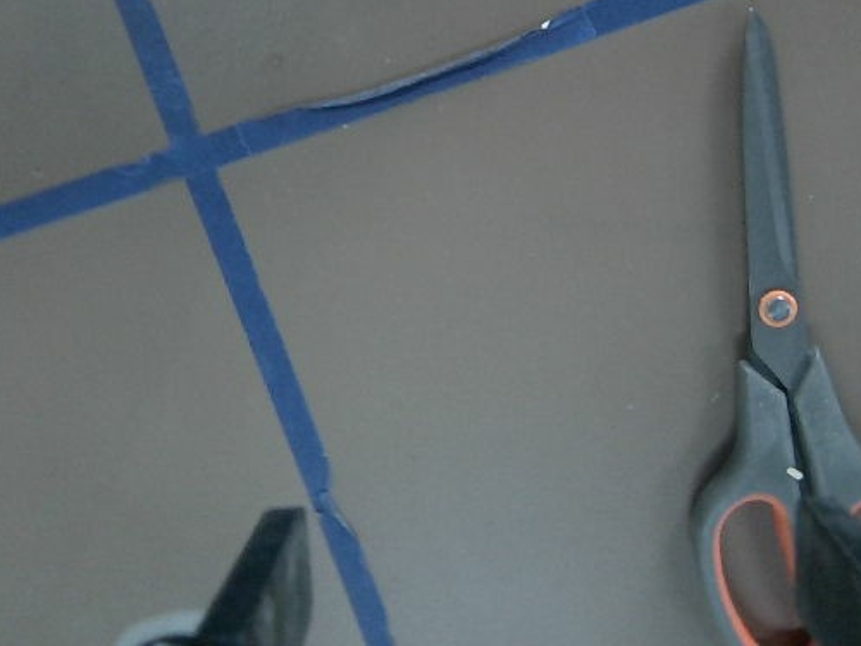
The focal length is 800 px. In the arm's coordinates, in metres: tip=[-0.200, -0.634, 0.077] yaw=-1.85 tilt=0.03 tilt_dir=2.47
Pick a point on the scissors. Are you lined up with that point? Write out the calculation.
Scissors: at (796, 455)
Going straight down, the gripper lands at: (532, 390)
Error right in the image ≈ 0.076 m
Error up in the image ≈ -0.018 m
Image right, in the arm's axes = (cos(yaw), sin(yaw)) = (cos(-1.85), sin(-1.85)) = (-0.276, -0.961)
Image up, in the arm's axes = (-sin(yaw), cos(yaw)) = (0.961, -0.276)
Move = error right · image right + error up · image up = 0.076 · (-0.276, -0.961) + (-0.018) · (0.961, -0.276) = (-0.038, -0.068) m
New position = tip + move = (-0.200, -0.634) + (-0.038, -0.068) = (-0.238, -0.702) m
Distance to move = √((-0.038)² + (-0.068)²) = 0.078 m
Lined up (within 0.02 m)? 0.078 ≥ 0.02, so no
